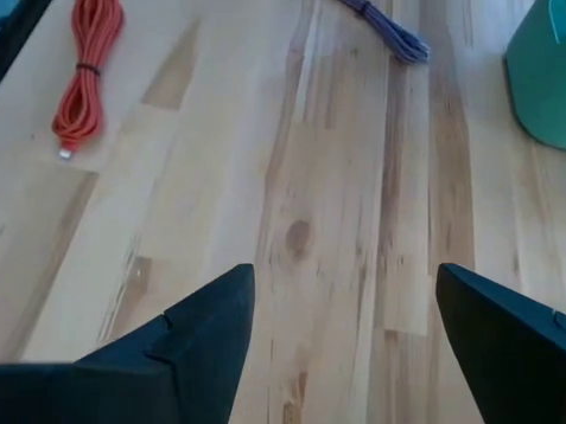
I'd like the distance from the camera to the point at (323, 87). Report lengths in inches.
I'd say 14.4 inches.

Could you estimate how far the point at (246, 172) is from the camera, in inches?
I'd estimate 12.5 inches.

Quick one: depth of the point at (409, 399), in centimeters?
The camera is 26.7 centimeters from the point at (409, 399).

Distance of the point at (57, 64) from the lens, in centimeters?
I'd estimate 33.2 centimeters.

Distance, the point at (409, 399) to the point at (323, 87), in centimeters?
My estimate is 27.8 centimeters.

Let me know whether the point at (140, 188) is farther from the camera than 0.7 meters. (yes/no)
No

